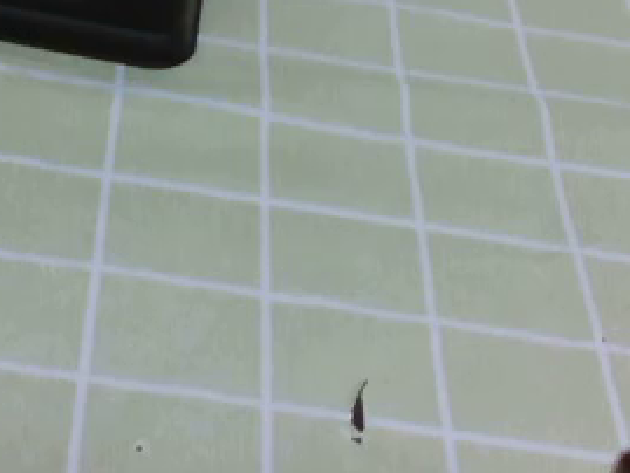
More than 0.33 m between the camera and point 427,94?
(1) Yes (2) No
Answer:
1
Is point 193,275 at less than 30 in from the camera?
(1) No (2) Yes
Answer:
2
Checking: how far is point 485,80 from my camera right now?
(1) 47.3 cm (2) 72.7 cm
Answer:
1
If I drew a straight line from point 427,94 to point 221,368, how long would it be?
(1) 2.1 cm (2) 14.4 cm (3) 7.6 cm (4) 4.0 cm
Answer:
2
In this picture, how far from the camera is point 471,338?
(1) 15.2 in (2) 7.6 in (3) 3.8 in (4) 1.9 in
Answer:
1
